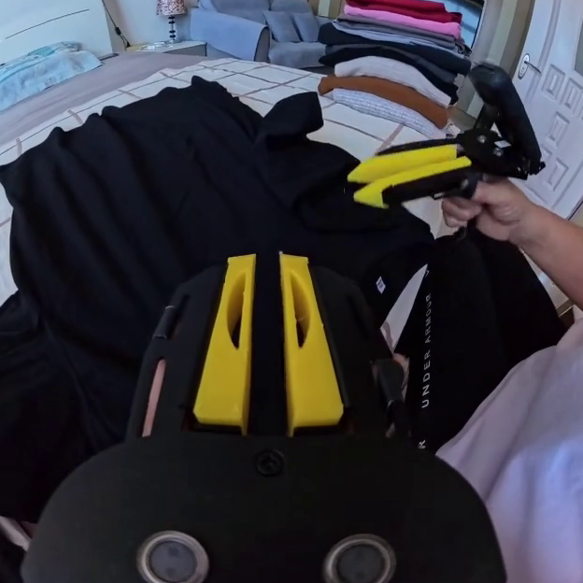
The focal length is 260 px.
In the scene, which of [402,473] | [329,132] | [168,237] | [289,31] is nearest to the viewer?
[402,473]

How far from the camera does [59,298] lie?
19.4cm

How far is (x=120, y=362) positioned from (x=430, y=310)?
0.436 meters

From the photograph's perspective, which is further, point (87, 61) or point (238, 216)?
point (87, 61)

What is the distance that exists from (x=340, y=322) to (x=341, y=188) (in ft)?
1.000

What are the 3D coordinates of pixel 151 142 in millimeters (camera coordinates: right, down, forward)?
(-241, -259, 368)

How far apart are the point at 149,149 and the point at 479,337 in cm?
60.2

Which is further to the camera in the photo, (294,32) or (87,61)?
(294,32)

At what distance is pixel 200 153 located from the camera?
14.22 inches

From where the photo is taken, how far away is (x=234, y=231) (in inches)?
11.12

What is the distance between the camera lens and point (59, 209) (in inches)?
10.23

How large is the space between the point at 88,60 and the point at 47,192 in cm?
147.8

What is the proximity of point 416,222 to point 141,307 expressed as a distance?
35.9cm

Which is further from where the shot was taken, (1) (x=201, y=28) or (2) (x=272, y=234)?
(1) (x=201, y=28)

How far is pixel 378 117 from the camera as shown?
1.856ft

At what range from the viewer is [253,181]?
1.091 feet

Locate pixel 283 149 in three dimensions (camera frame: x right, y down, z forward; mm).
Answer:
(-8, -216, 367)

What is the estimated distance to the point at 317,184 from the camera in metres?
0.325

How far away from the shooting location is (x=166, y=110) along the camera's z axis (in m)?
0.444

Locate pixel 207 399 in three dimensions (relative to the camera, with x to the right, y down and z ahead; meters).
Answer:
(-0.022, 0.030, 0.066)

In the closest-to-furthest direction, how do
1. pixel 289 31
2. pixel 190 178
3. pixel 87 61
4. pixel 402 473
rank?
pixel 402 473
pixel 190 178
pixel 87 61
pixel 289 31

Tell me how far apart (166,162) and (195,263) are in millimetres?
212

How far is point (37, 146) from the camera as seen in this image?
1.135 ft
